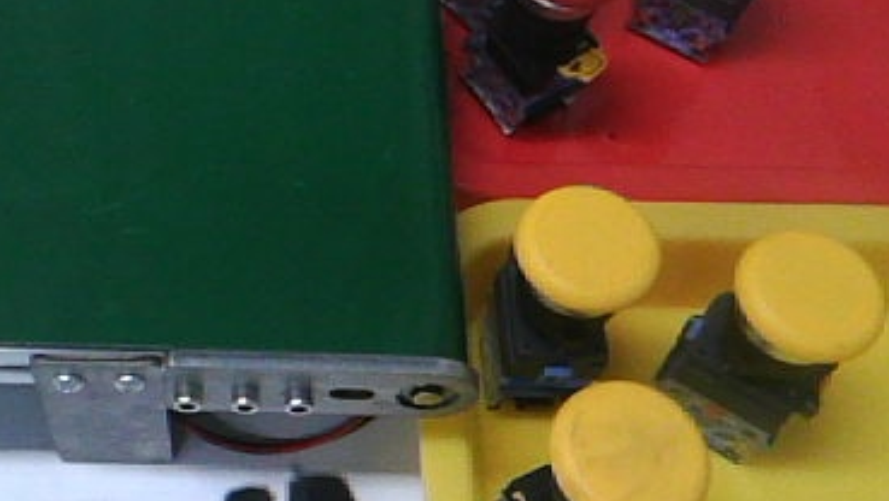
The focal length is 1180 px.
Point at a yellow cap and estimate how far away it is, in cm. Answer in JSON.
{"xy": [586, 249], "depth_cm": 30.9}
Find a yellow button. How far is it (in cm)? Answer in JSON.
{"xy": [630, 454], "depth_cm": 28.2}
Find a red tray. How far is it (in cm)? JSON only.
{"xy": [887, 73], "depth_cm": 44.3}
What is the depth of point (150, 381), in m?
0.302
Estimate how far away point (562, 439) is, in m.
0.285
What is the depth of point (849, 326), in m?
0.301
